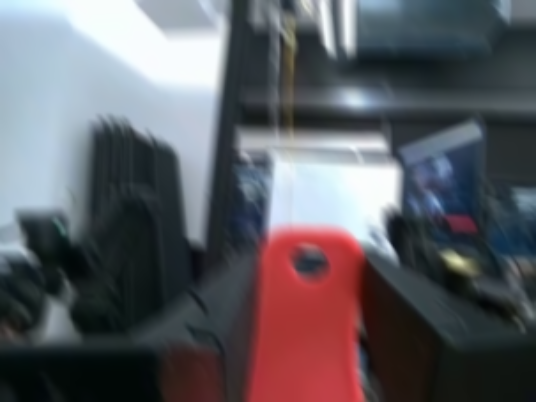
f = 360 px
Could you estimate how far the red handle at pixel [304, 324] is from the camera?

106 millimetres

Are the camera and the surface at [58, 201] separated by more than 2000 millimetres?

yes

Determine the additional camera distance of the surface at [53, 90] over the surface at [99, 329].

2001 millimetres

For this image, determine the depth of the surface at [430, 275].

448 millimetres

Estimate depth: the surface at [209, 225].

662 millimetres

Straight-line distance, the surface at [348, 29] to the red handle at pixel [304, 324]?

2642 millimetres

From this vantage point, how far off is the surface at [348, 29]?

2406 millimetres

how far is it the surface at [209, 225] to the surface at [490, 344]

629 millimetres

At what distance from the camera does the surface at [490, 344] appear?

48 millimetres

